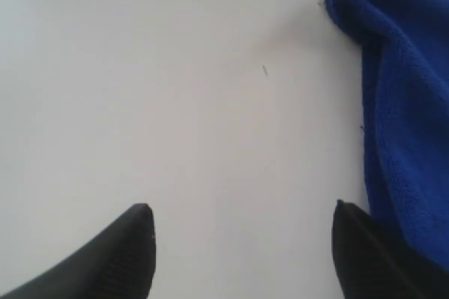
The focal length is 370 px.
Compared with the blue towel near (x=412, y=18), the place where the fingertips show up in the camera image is lower.
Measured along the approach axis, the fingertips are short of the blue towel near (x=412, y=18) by 12.4 centimetres.
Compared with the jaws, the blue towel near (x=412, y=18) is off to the right.
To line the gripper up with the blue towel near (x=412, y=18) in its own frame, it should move 9.9 centimetres to the right and 5.7 centimetres up.
